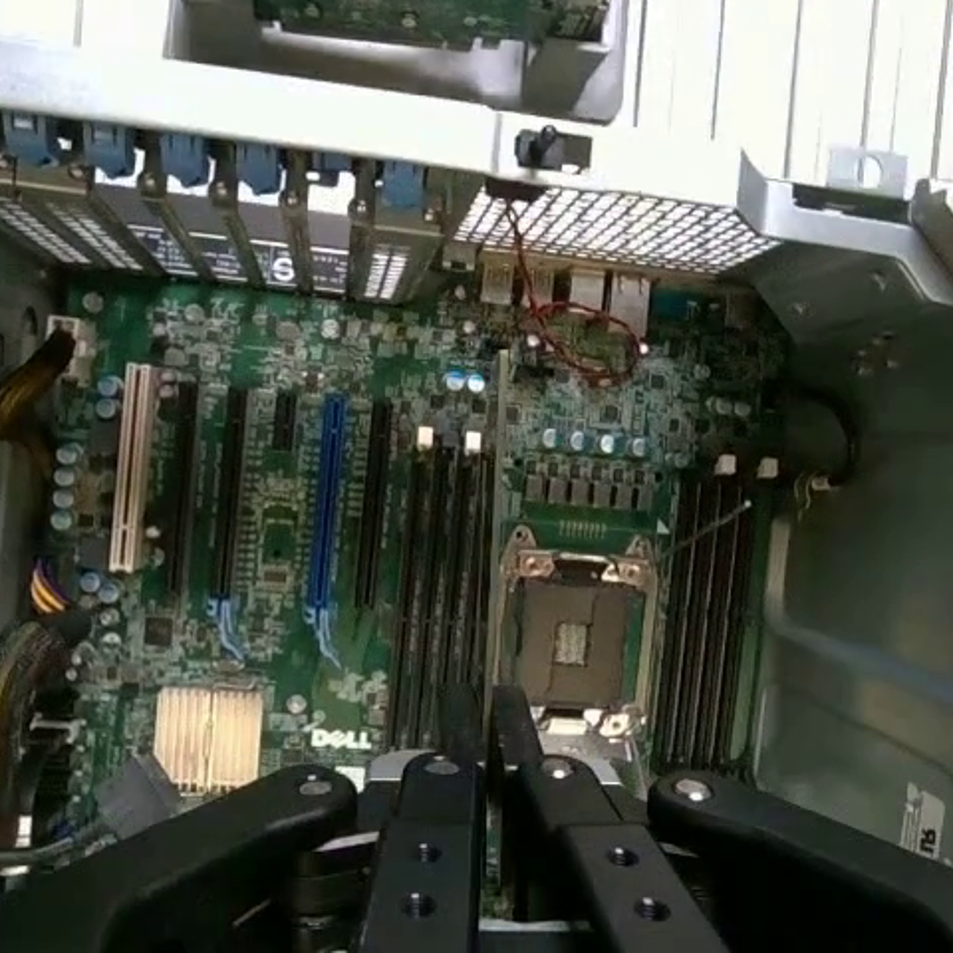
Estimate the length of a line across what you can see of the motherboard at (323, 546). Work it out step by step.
True size ≈ 31.2 cm
Opposite edges: (44, 546), (749, 546)
Size in pixels = 749 − 44 = 705 px
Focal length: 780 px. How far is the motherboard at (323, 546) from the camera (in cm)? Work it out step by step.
Depth = focal length × true size ÷ size in pixels = 780 × 31.2 ÷ 705 = 34.5 cm
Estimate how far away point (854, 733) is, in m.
0.300
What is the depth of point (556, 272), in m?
0.330
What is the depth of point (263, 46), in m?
0.344
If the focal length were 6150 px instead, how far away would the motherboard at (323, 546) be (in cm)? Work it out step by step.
Depth = focal length × true size ÷ size in pixels = 6150 × 31.2 ÷ 705 = 272.2 cm
